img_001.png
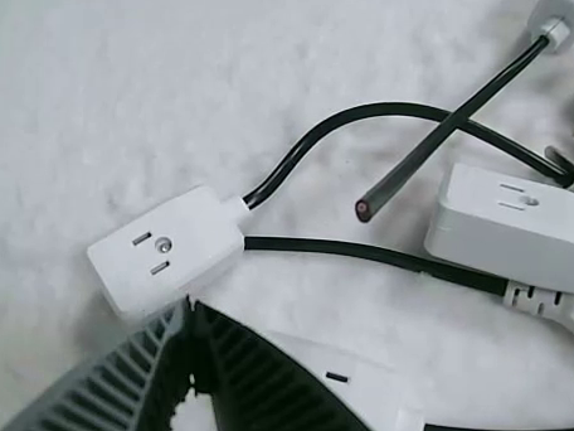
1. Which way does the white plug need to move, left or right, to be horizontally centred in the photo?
right
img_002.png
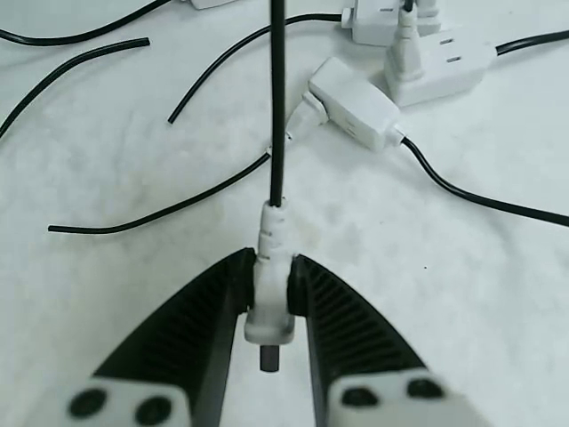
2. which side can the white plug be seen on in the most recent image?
right
